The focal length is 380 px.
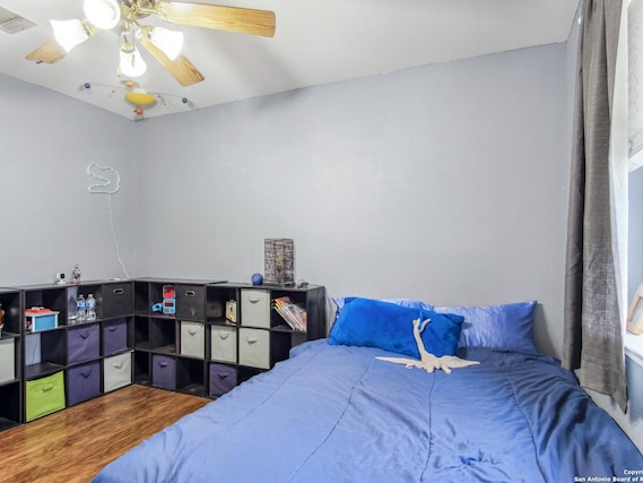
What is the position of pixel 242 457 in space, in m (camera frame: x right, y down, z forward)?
(-0.23, 0.63, 1.12)

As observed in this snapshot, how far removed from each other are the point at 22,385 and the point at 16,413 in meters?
0.20

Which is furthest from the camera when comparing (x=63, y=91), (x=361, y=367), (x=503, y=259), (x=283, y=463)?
(x=63, y=91)

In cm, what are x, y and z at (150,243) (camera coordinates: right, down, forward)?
(-167, 2, 369)

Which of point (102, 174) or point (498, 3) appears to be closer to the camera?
point (498, 3)

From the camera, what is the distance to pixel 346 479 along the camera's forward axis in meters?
1.04

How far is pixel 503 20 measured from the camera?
2210 mm

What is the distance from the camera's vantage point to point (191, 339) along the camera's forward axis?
3079 millimetres

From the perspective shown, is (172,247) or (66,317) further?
(172,247)

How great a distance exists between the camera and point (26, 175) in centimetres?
287

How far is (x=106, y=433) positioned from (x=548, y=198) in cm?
316

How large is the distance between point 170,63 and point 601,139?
198cm

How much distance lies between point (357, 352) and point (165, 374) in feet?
6.02

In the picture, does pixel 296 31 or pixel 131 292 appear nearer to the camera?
pixel 296 31

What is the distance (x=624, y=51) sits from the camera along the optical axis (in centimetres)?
131

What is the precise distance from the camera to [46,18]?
82.2 inches

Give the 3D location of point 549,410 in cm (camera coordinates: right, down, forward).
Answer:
(85, 63, 146)

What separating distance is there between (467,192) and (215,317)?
2138 mm

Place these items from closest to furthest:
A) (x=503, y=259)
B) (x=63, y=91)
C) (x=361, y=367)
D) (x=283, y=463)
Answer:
1. (x=283, y=463)
2. (x=361, y=367)
3. (x=503, y=259)
4. (x=63, y=91)

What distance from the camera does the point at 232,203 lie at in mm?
3350

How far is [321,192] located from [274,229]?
512 millimetres

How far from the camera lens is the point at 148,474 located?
1.07 metres

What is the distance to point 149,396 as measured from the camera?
119 inches
